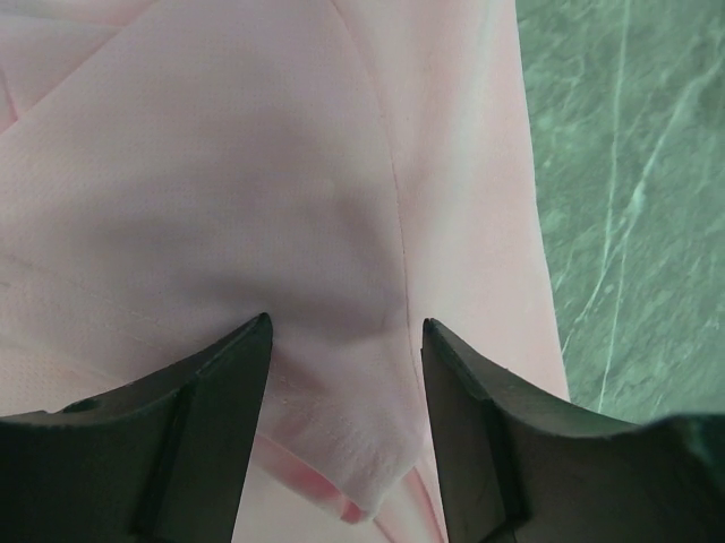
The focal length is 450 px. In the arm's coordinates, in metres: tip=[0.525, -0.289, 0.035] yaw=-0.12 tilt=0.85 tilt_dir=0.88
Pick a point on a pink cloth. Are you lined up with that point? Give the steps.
Pink cloth: pixel (313, 163)
Going straight down, the gripper lands at: (328, 318)
Error right in the picture ≈ -0.005 m
Error up in the picture ≈ 0.054 m
Picture right, in the arm's axes = (cos(yaw), sin(yaw)) = (cos(-0.12), sin(-0.12)) = (0.993, -0.120)
Picture up, in the arm's axes = (-sin(yaw), cos(yaw)) = (0.120, 0.993)
Move = error right × picture right + error up × picture up = -0.005 × (0.993, -0.120) + 0.054 × (0.120, 0.993) = (0.002, 0.054) m
Goal = tip + move = (0.525, -0.289) + (0.002, 0.054) = (0.527, -0.235) m
Length of the move = √(0.002² + 0.054²) = 0.054 m
Lined up (within 0.02 m)? 0.054 ≥ 0.02, so no
